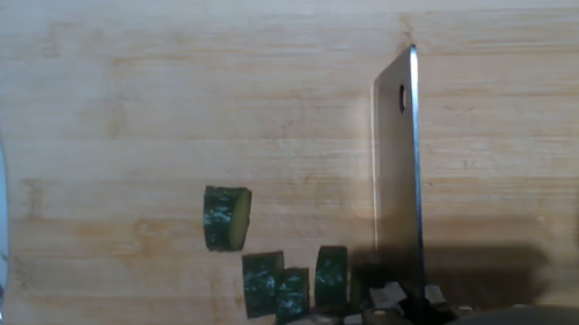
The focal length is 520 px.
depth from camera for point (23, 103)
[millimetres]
267 millimetres

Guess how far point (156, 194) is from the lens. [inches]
10.3 inches

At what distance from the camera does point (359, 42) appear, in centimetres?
25.2 centimetres

